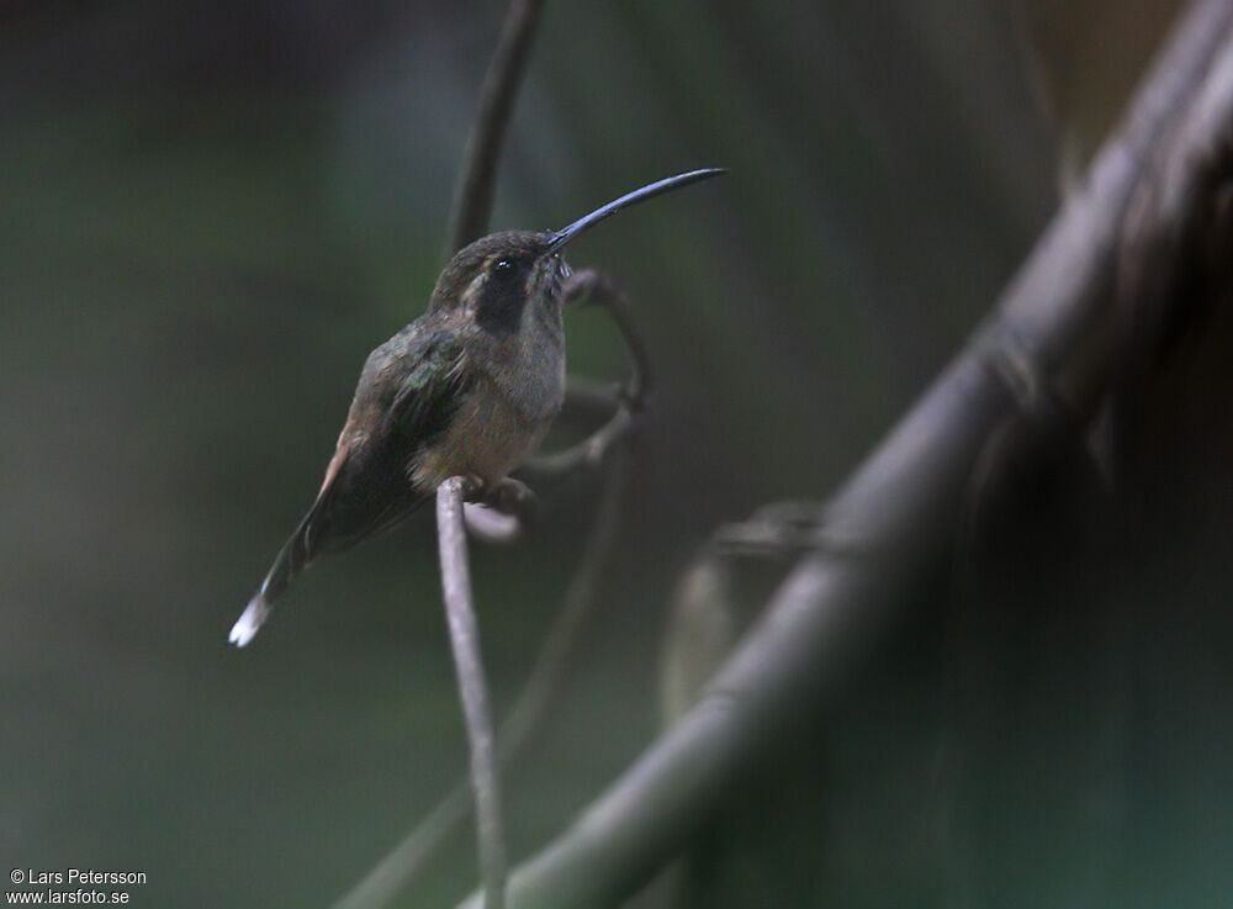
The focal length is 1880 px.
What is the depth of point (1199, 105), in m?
0.441
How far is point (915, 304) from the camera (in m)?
0.454
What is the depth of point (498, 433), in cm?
31.5
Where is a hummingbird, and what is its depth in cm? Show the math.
Position in the image: (449, 394)
Endpoints: (234, 641), (708, 168)
Size in the image = sqrt((708 - 234)**2 + (641 - 168)**2) = 670 px
Physical size ~ 11.2 cm
Distance from the camera = focal length * physical size / size in the image = 1880 * 11.2 / 670 = 31.4 cm
